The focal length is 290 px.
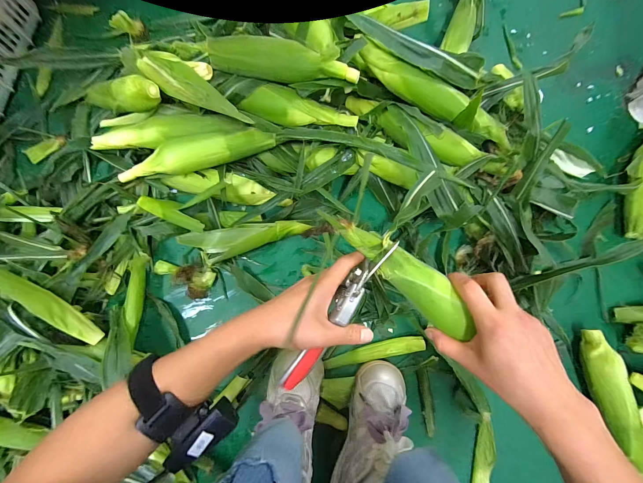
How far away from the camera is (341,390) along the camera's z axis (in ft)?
1.584

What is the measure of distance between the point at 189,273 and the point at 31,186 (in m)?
0.318

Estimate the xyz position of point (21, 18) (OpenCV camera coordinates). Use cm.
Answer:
(-59.3, -44.0, 56.4)

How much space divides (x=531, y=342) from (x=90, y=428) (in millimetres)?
385

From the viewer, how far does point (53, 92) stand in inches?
22.84

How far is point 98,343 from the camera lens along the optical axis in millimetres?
473

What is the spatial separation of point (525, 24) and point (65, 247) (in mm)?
1028

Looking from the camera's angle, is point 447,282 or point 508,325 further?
point 447,282

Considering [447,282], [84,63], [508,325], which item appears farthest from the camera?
[84,63]

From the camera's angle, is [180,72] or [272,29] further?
[272,29]

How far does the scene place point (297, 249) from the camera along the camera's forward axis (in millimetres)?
555

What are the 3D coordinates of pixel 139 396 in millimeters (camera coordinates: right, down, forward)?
(-159, 136, 250)

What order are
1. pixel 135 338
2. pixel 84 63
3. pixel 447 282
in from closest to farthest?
pixel 447 282 → pixel 135 338 → pixel 84 63

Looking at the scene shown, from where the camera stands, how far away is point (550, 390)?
242mm

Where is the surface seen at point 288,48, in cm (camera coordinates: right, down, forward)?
(-5.0, -29.0, 43.0)

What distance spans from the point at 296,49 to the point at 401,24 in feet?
0.765

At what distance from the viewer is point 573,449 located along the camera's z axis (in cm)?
22.9

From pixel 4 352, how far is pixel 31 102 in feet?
1.563

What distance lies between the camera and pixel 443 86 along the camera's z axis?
1.519ft

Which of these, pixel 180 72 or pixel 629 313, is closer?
pixel 180 72

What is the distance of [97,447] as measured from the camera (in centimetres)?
22.7

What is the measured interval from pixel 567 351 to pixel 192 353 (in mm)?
631

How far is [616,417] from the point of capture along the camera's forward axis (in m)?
0.482
